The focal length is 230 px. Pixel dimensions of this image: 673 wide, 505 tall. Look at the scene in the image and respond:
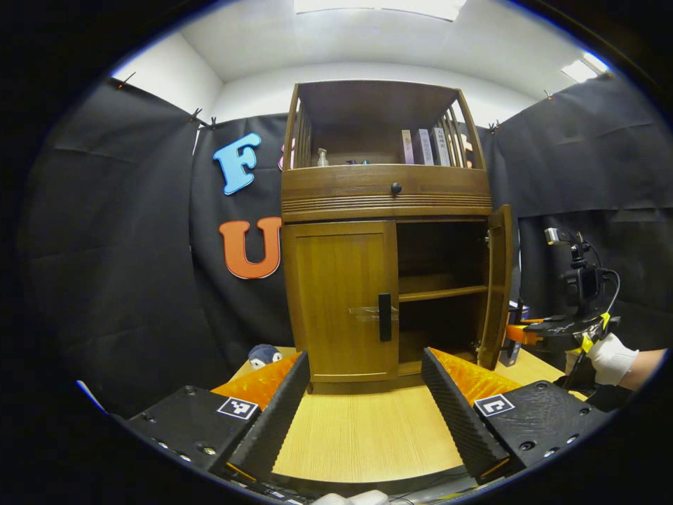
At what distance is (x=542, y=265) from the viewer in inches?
33.13

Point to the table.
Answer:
(371,428)

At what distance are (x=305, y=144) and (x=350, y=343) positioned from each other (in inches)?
29.99

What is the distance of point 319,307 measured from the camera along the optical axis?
0.540 m

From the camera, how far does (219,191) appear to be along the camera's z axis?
3.155ft

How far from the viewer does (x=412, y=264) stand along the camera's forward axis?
2.894 ft

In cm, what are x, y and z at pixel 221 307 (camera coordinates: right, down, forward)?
(-58.1, 30.2, 98.9)

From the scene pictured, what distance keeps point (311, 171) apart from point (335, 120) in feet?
1.595

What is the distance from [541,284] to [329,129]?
4.716ft

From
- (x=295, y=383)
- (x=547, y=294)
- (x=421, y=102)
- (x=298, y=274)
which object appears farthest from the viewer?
(x=547, y=294)

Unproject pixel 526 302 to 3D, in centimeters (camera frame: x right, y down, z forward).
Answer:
(104.8, 32.2, 88.9)

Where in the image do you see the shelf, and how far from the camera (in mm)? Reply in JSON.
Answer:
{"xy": [442, 293], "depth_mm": 524}

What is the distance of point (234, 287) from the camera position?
3.231ft

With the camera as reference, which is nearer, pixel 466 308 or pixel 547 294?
pixel 466 308

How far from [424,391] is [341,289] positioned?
18.16 inches

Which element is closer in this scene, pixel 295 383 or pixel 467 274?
pixel 295 383

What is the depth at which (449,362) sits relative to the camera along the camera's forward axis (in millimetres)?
113

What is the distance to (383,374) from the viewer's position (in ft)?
1.807

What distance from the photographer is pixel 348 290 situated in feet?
1.743

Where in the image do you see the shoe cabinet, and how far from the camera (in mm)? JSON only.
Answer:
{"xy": [385, 203], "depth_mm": 506}
